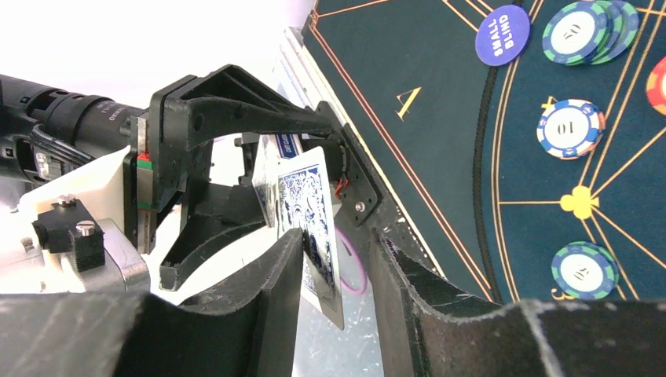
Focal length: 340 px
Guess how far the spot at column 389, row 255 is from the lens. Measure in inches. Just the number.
4.2
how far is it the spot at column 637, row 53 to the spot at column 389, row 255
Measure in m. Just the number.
0.232
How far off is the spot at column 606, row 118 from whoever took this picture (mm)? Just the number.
231
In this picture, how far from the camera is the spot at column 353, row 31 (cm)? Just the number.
46.4
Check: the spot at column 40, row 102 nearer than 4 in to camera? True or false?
false
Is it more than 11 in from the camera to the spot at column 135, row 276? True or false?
false
